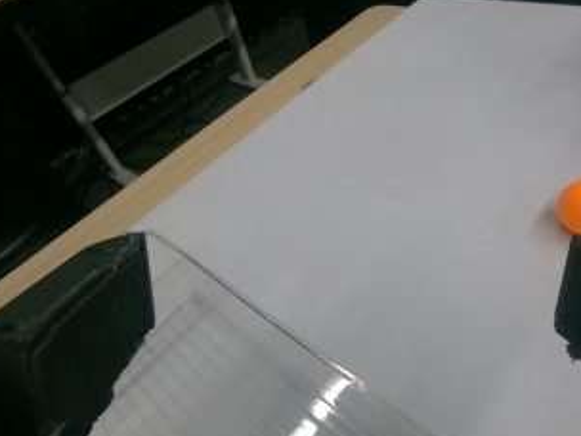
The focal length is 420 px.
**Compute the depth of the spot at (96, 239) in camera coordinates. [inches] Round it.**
around 18 in

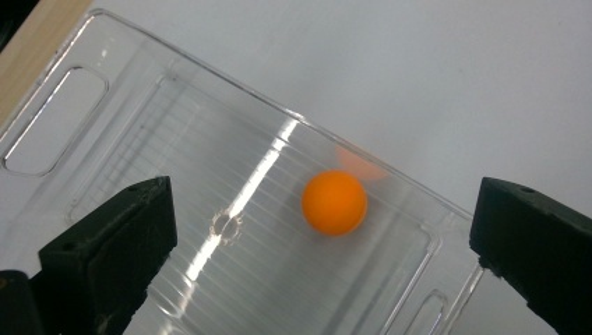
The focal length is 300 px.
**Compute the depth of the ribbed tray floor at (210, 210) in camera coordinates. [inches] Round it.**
around 9 in

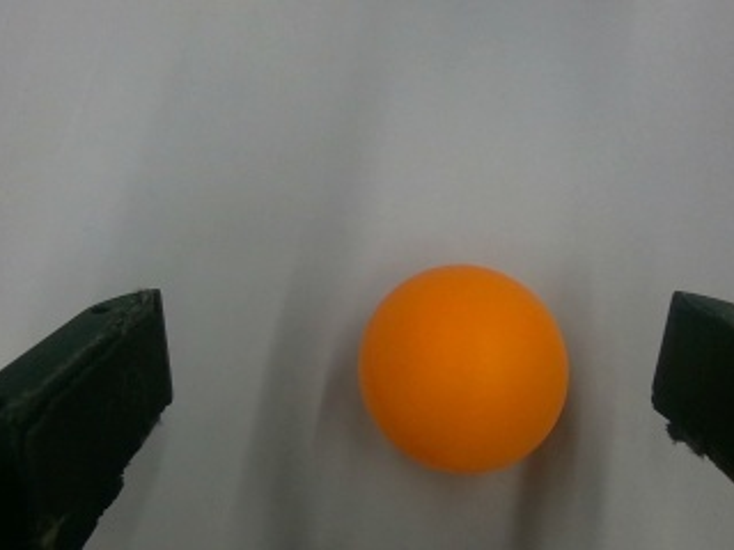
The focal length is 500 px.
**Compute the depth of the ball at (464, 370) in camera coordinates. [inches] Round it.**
around 3 in

